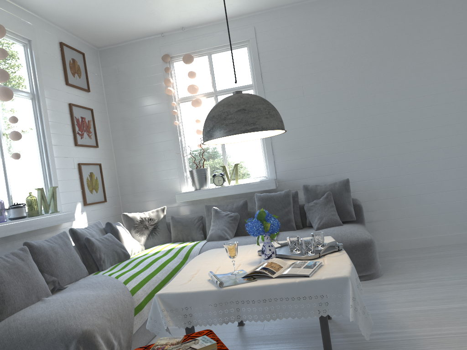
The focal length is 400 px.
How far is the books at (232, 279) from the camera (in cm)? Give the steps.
Edges: (211, 279), (254, 277)
Real size ≈ 26.0 cm
Size in the image = √((254 − 211)² + (279 − 277)²) = 43 px
Depth = focal length × real size ÷ size in the image = 400 × 26.0 ÷ 43 = 241.9 cm
